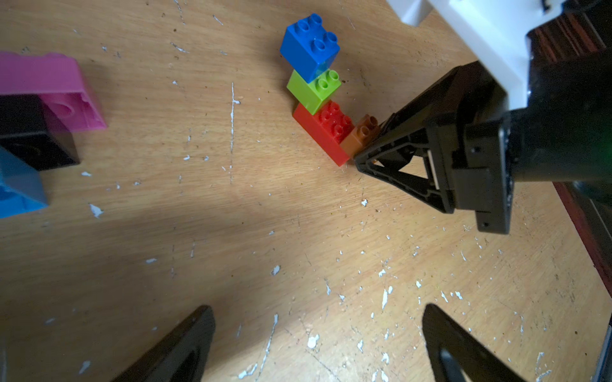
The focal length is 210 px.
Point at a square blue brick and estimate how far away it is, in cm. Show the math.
Pixel: (309, 48)
Edges: (289, 63), (327, 32)
Apparent size = sqrt((327 - 289)**2 + (63 - 32)**2) = 49 px
Actual size ~ 3.3 cm
Distance from the camera = focal length * actual size / apparent size = 210 * 3.3 / 49 = 14.1 cm
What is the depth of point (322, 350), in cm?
15.3
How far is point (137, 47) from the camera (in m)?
0.15
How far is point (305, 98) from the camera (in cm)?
17.2
